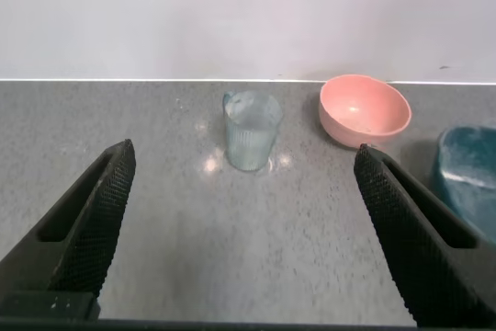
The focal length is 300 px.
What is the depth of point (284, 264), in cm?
39.8
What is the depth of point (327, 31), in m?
0.552
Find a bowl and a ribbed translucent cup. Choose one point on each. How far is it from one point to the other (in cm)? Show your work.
Bowl: pixel (366, 113), depth ≈ 53.4 cm
Ribbed translucent cup: pixel (253, 115), depth ≈ 44.6 cm
Offset in the image plane ≈ 21.4 cm
Depth offset = 53.4 − 44.6 = 8.8 cm
Total distance = √(offset in the image plane² + depth offset²) = √(21.4² + 8.8²) = 23.1 cm
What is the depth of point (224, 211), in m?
0.445
